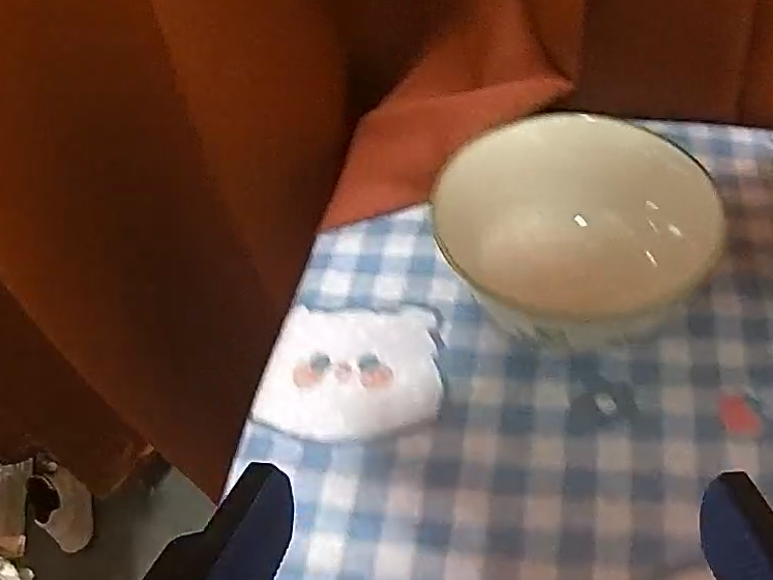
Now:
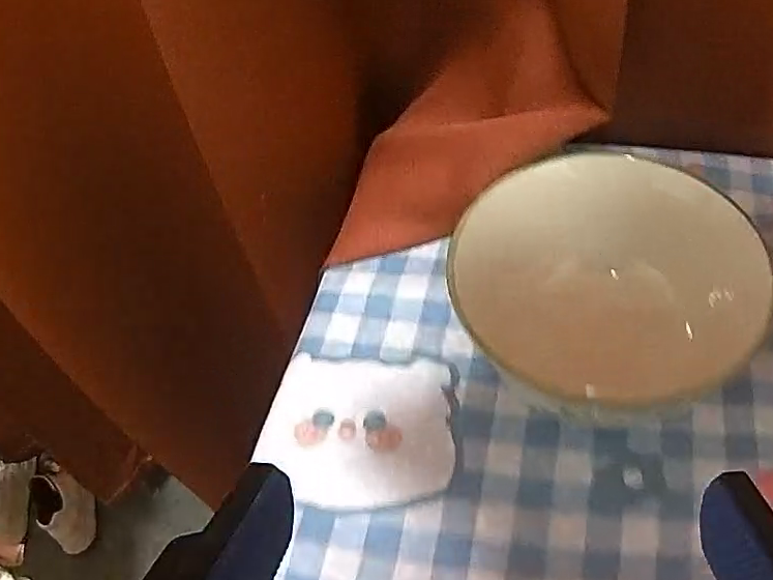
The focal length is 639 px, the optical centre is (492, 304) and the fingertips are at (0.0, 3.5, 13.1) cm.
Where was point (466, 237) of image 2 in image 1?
[447, 191]
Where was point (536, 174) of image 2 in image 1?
[509, 136]
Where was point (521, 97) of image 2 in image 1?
[494, 72]
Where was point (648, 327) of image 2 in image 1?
[614, 267]
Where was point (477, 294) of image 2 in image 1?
[459, 238]
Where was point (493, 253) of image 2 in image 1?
[472, 203]
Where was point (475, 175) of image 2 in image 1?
[454, 142]
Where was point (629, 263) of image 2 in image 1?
[595, 210]
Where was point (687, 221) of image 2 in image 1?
[648, 172]
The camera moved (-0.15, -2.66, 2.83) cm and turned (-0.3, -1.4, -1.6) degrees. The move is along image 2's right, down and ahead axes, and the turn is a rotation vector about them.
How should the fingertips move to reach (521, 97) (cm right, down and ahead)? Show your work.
In image 1: (494, 72)
Lens distortion: too large to triangulate
Depth ≈ 32.8 cm
Right of the camera ≈ 1.5 cm
Down from the camera ≈ -11.0 cm
Offset = (right, down, depth) - fingertips = (1.5, -11.0, 32.8) - (0.0, 3.5, 13.1) = (1.5, -14.5, 19.7) cm
Between the fingers? no
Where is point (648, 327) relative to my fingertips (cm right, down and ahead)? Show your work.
In image 1: (614, 267)
Lens distortion: small
With the camera's turn undone = (614, 267) rotated by (0.3, 1.4, 1.6) degrees = (631, 267)
Shift in y = 267 - 327 = -60 px
Pixels from centre = 267 - 304 = -37 px
Depth = (focal length · move down - pixels from centre · move ahead) / shift = (639 · (-2.66) - (-37) · 2.83) / (-60) = (-1699.74 - (-104.71)) / (-60) = -1595.03 / (-60) = 26.6 cm
Right of the camera = (x - centre x) · depth / focal length = (648 - 492) · 26.6 / 639 = 6.5 cm
Down from the camera = (y - centre y) · depth / focal length = (327 - 304) · 26.6 / 639 = 1.0 cm
Offset = (right, down, depth) - fingertips = (6.5, 1.0, 26.6) - (0.0, 3.5, 13.1) = (6.5, -2.5, 13.5) cm
Between the fingers? no
